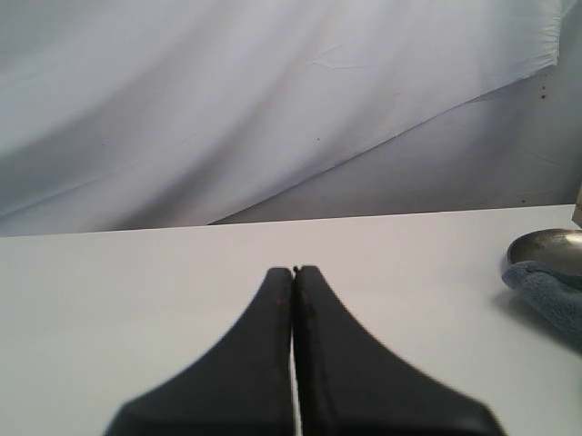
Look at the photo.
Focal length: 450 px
Q1. The towel at 551,291, left or right of the fingertips, and how much?
A1. 197 millimetres to the right.

Q2. How far away along the pointing direction is the towel at 551,291 from the gripper fingertips?
A2. 195 millimetres.

